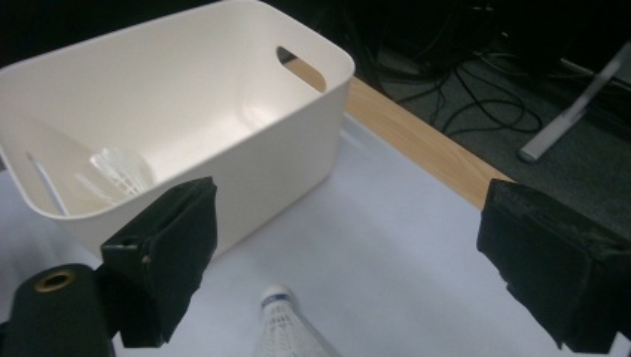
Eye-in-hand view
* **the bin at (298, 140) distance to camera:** 27.2 cm.
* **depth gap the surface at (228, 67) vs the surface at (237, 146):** 17.6 cm.
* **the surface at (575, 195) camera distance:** 122.5 cm.
